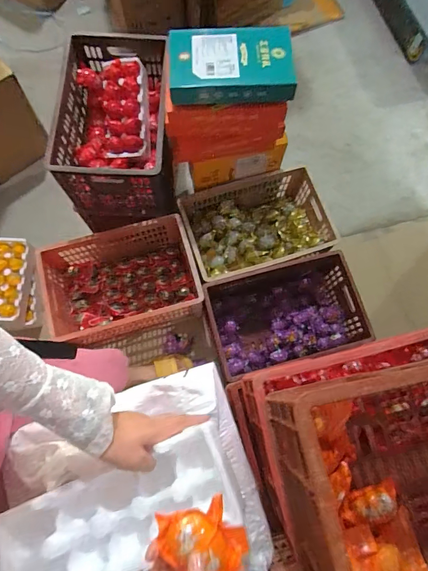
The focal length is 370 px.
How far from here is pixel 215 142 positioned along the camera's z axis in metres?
1.020

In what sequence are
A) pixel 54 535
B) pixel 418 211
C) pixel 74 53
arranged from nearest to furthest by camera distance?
1. pixel 54 535
2. pixel 74 53
3. pixel 418 211

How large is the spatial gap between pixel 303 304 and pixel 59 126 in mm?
961

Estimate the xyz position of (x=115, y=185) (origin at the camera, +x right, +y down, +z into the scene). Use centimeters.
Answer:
(-28.4, -28.8, 106.4)

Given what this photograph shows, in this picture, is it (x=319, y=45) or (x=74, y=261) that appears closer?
(x=74, y=261)

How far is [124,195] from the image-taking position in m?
1.114

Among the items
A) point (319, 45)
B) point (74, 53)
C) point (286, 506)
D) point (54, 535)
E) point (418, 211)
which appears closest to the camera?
point (54, 535)

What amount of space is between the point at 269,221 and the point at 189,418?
39.63 inches

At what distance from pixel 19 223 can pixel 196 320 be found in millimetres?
881

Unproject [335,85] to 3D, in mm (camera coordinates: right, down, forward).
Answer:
(532, -876, 1609)

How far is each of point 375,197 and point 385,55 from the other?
2.288 ft

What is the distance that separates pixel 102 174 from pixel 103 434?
775mm

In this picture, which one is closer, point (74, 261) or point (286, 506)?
point (286, 506)

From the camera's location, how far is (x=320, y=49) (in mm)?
1636

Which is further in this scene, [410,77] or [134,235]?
[410,77]

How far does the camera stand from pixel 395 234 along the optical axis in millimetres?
1459

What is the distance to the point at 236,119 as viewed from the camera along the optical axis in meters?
0.956

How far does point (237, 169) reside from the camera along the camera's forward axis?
1199mm

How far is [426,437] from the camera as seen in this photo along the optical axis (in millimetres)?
576

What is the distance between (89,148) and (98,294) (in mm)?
495

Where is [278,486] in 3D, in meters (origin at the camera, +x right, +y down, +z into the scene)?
(0.099, 0.309, 0.567)

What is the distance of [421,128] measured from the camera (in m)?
1.544

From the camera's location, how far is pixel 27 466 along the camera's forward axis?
1.710 feet
